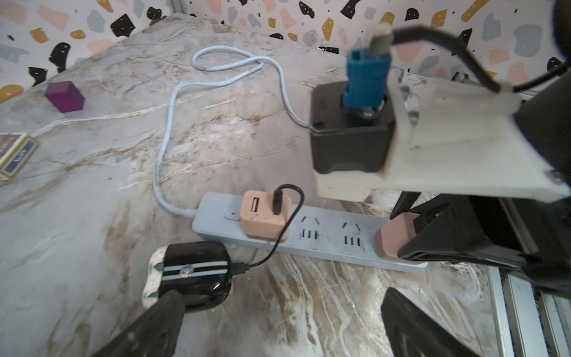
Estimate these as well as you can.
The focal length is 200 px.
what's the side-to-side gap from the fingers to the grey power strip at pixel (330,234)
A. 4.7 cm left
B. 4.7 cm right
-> B.
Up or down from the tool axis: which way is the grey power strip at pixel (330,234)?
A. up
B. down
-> B.
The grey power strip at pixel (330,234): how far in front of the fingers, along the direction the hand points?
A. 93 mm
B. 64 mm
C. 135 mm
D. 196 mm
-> A.
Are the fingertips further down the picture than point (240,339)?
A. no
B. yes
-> A.
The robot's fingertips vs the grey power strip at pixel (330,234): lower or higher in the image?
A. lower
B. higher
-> A.
